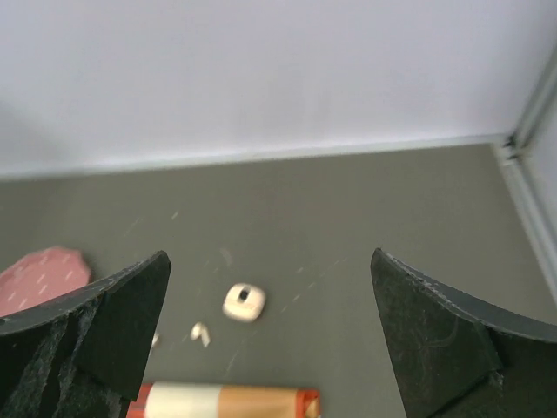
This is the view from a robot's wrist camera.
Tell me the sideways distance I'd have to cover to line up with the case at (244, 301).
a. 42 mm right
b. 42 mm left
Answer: b
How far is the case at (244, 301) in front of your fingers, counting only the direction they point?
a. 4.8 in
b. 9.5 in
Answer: a
